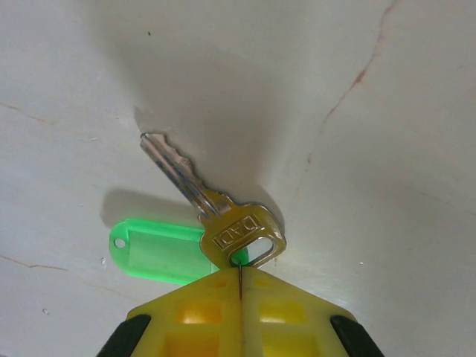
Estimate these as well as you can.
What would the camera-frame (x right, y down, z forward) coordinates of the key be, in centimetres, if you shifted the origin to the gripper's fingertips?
(-0.2, -2.0, -0.8)
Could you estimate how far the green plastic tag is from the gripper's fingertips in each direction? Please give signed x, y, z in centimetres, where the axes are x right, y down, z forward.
(-3.1, -0.9, 0.5)
